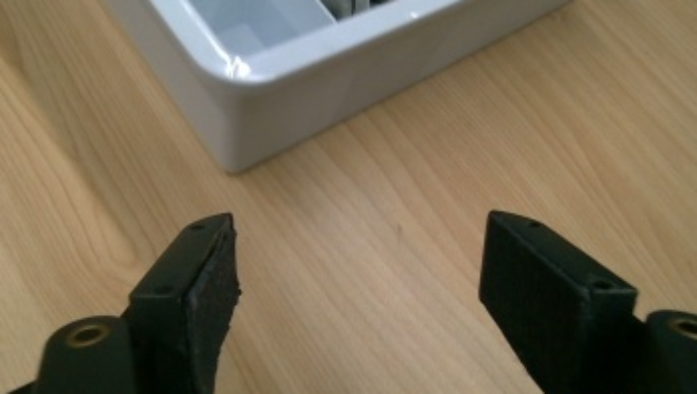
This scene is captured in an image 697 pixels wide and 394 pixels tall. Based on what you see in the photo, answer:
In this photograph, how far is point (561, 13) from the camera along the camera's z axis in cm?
30.9

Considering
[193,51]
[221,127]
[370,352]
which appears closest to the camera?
[193,51]

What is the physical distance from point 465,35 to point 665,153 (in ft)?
0.520

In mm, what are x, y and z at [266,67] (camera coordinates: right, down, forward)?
(-23, -36, 120)

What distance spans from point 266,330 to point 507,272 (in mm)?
110

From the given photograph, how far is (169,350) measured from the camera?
0.066m

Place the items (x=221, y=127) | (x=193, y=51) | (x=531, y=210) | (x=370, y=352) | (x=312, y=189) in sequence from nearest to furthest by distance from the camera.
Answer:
(x=193, y=51)
(x=221, y=127)
(x=370, y=352)
(x=312, y=189)
(x=531, y=210)

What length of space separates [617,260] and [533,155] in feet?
0.229

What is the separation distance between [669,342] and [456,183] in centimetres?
16.6

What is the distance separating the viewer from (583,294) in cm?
6.9

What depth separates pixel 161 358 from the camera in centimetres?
6.6

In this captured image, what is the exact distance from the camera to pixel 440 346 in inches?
7.46

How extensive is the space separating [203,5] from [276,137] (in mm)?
89

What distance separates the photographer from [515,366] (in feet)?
0.642

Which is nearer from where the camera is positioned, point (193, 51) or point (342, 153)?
point (193, 51)

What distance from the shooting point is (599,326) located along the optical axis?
69 mm

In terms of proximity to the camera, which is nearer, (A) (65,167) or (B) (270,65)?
(B) (270,65)

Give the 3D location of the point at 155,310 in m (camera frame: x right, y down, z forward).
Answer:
(-0.029, 0.017, 0.064)

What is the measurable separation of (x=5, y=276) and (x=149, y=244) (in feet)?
0.167

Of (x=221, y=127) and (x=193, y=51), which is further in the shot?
(x=221, y=127)

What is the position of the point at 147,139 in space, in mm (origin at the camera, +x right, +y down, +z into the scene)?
(-88, -25, 188)

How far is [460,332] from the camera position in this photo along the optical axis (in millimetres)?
195

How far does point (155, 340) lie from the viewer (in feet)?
0.214
